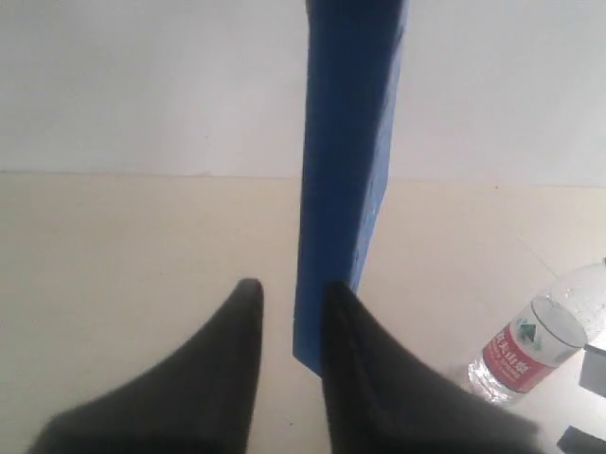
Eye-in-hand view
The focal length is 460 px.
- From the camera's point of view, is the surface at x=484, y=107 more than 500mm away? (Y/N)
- Y.
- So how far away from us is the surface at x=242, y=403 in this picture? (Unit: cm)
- Roughly 6.9cm from the viewpoint.
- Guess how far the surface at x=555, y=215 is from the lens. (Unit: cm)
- The depth is 104.2cm.
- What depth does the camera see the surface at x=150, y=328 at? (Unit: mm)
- Depth: 462mm.
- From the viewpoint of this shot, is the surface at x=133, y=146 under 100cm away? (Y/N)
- Y.
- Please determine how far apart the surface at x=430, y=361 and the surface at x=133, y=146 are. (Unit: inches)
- Close to 17.4in.
